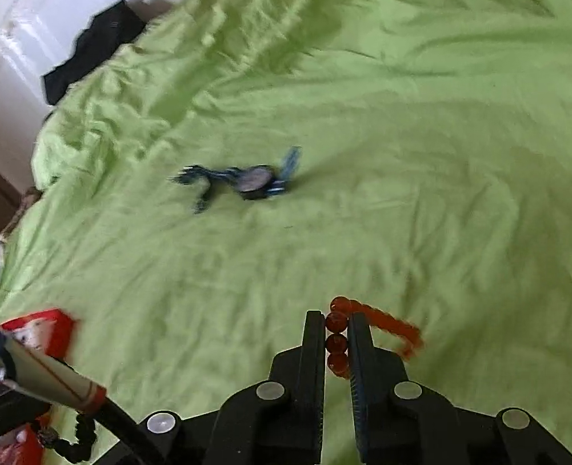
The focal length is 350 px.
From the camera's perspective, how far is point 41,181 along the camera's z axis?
0.747 metres

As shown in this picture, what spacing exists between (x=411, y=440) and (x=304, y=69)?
44.5 centimetres

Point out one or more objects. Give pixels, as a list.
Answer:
- red bead bracelet [383,322]

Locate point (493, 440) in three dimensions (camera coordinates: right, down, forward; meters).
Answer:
(0.042, 0.045, 0.055)

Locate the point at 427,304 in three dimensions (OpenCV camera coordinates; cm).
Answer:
(7.8, 4.0, 18.1)

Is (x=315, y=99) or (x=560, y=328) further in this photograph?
(x=315, y=99)

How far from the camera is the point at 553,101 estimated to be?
19.6 cm

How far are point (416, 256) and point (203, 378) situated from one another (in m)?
0.172

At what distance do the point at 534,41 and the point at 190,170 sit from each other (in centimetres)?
38.7

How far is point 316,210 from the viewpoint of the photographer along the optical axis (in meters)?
0.280

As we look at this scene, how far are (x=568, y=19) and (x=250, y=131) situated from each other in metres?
0.384

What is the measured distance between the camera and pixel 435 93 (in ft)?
0.918

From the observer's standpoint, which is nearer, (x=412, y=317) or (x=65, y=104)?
(x=412, y=317)

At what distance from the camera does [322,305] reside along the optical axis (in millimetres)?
223

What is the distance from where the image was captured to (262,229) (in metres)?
0.302

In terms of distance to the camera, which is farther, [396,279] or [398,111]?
[398,111]

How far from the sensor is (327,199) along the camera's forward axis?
0.280m

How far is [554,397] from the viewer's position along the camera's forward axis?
11.2 centimetres
